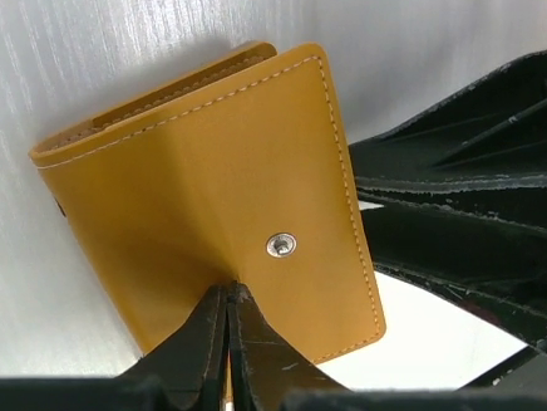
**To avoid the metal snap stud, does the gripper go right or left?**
Left

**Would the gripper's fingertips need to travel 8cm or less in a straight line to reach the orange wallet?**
Yes

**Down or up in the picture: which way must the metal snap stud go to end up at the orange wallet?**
Up

